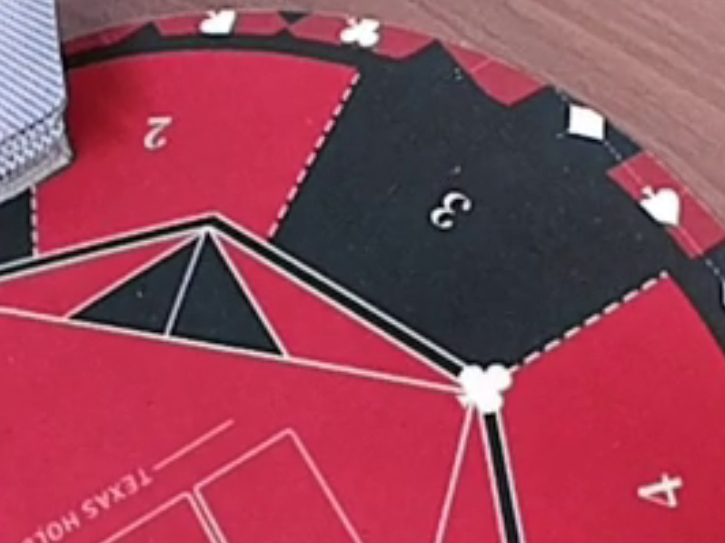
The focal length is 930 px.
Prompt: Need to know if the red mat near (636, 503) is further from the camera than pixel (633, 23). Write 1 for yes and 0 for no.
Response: 0

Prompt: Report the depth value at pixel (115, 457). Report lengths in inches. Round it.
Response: About 11 inches

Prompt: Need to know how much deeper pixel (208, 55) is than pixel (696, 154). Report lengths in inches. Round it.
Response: About 2 inches

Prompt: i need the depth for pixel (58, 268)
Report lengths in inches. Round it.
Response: About 13 inches

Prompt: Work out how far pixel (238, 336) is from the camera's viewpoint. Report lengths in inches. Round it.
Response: About 12 inches

